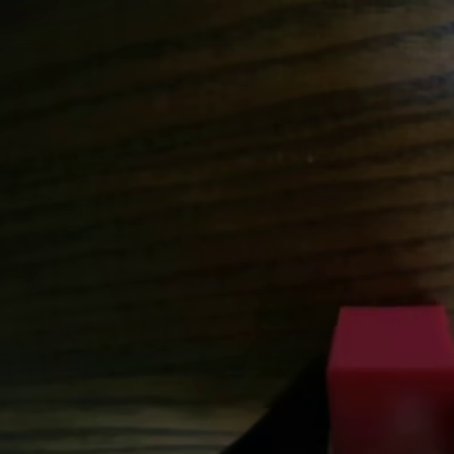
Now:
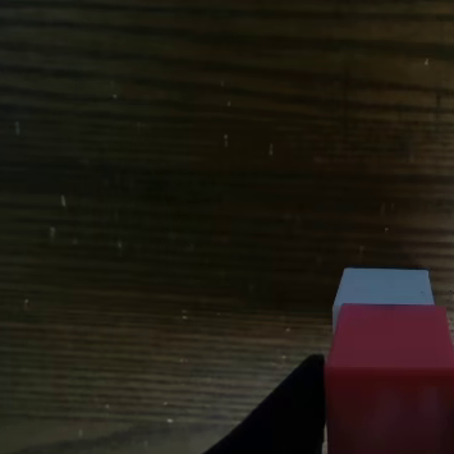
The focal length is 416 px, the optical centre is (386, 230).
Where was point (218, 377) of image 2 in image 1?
out of view
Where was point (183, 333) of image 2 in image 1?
out of view
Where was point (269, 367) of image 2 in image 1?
out of view
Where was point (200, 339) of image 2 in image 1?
out of view
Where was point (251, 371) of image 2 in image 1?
out of view
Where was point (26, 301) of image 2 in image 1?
out of view
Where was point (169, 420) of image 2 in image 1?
out of view
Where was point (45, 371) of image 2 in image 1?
out of view
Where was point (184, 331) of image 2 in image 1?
out of view
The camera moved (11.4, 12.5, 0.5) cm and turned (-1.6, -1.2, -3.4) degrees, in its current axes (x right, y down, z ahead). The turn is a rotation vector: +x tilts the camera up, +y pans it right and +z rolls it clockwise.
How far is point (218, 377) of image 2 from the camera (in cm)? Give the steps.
Match in image 1: out of view, so can't triangulate
Depth ≈ 13.9 cm
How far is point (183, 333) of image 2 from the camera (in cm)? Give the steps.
Match in image 1: out of view, so can't triangulate
Depth ≈ 13.4 cm
